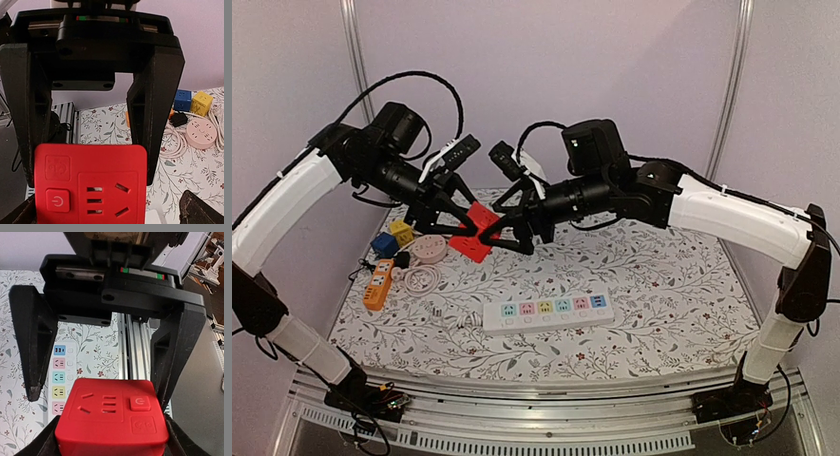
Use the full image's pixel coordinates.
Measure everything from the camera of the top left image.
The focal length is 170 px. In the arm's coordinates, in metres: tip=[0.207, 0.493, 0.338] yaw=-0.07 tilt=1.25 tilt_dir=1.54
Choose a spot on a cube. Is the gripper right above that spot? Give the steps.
Cube: pixel (90, 191)
Spot straight below the gripper: (111, 203)
Gap right in the image: about -0.007 m
Gap up in the image: about 0.001 m
Image right, in the arm's axes = (cos(yaw), sin(yaw)) = (cos(-0.07), sin(-0.07)) = (0.998, -0.070)
Image up, in the arm's axes = (-sin(yaw), cos(yaw)) = (0.070, 0.998)
Move = gap right * image right + gap up * image up = -0.007 * (0.998, -0.070) + 0.001 * (0.070, 0.998) = (-0.007, 0.001) m
Goal = tip + move = (0.207, 0.493) + (-0.007, 0.001) = (0.200, 0.494) m
Distance to move = sqrt((-0.007)^2 + 0.001^2) = 0.007 m
Lined up (within 0.02 m)? 0.007 < 0.02, so yes
